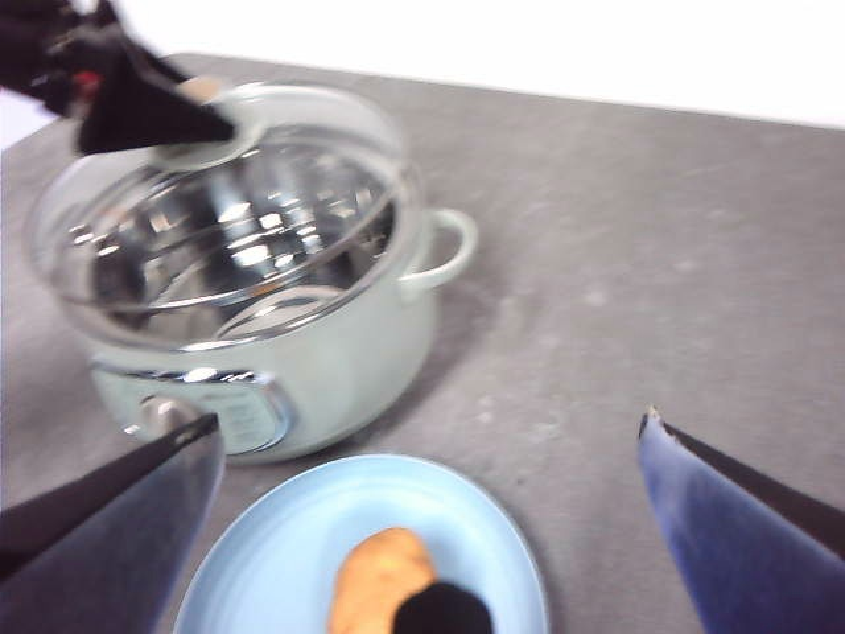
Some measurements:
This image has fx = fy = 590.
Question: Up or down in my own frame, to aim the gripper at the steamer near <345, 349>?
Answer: down

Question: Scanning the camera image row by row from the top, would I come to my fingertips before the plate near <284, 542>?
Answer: yes

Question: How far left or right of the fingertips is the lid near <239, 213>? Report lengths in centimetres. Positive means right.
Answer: -15.5

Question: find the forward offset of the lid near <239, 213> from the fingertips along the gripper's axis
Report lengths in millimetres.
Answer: 363

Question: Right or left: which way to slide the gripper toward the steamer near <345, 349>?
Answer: left

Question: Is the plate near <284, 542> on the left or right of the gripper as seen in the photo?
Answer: left

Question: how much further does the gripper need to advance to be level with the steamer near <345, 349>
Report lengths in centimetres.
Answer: 20.6

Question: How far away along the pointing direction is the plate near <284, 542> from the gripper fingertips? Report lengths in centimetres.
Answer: 17.9

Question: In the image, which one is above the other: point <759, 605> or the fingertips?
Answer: the fingertips

